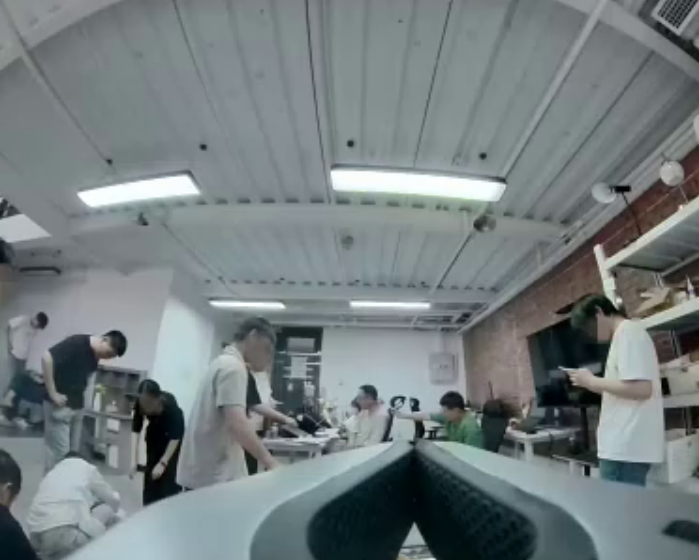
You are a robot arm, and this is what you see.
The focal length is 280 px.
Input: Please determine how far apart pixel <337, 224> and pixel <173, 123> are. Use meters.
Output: 1.586 m.
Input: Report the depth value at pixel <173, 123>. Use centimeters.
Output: 190.8 cm.
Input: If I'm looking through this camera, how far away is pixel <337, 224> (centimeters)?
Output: 267.6 cm.
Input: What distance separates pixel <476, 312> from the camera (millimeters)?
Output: 4698 mm.
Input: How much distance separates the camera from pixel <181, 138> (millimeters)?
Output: 2044 mm.
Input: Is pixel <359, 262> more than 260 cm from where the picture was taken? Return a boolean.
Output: True
